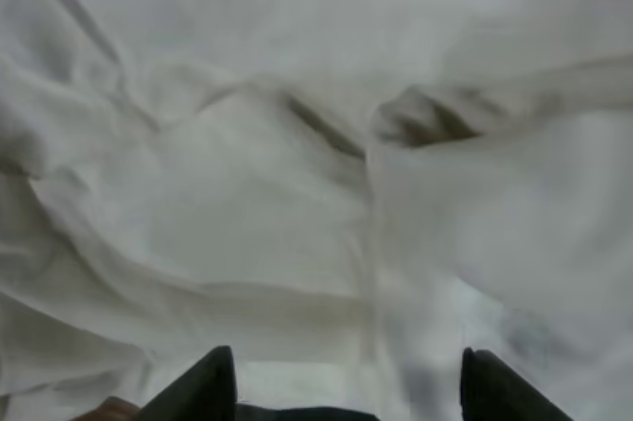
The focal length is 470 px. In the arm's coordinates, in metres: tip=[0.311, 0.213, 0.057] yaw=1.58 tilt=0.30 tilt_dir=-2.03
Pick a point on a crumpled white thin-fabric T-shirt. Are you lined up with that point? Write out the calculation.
Crumpled white thin-fabric T-shirt: pixel (336, 198)
Going straight down, the gripper lands at: (411, 251)
Offset right in the picture ≈ -0.026 m
Offset up in the picture ≈ 0.014 m
Picture right, in the arm's axes = (cos(yaw), sin(yaw)) = (cos(1.58), sin(1.58)) = (-0.009, 1.000)
Picture up, in the arm's axes = (-sin(yaw), cos(yaw)) = (-1.000, -0.009)
Move = offset right * picture right + offset up * picture up = -0.026 * (-0.009, 1.000) + 0.014 * (-1.000, -0.009) = (-0.014, -0.026) m
Goal = tip + move = (0.311, 0.213) + (-0.014, -0.026) = (0.297, 0.187) m
Length of the move = sqrt((-0.014)^2 + (-0.026)^2) = 0.030 m
Lined up (within 0.02 m)? 0.030 >= 0.02, so no
